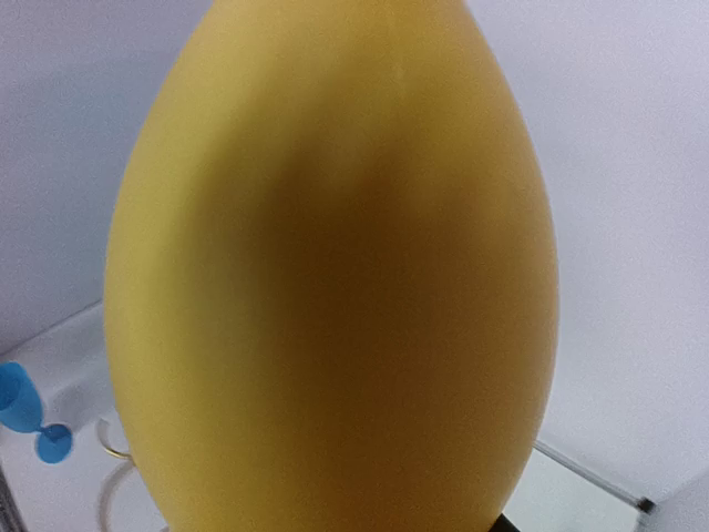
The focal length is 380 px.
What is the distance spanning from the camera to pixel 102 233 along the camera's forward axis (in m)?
0.653

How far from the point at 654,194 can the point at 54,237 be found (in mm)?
939

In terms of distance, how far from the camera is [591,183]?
0.397m

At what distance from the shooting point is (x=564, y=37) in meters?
0.340

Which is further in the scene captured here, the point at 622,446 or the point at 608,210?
the point at 622,446

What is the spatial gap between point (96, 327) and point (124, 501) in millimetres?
369

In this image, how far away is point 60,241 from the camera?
580mm

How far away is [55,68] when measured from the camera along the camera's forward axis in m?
0.426

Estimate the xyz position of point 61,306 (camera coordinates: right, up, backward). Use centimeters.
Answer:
(-59.1, -8.2, -63.5)

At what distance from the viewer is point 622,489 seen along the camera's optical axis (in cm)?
50.2

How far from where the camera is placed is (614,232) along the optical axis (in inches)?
15.70

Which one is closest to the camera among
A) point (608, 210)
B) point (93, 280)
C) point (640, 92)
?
point (640, 92)

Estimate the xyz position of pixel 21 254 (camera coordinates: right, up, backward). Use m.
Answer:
(-0.593, 0.022, -0.519)

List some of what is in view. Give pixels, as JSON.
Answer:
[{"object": "bowl", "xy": [334, 267]}]

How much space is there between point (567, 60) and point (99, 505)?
0.854 metres

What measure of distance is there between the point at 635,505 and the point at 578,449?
184 mm

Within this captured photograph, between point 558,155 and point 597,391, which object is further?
point 597,391

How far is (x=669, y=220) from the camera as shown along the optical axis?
0.342 m
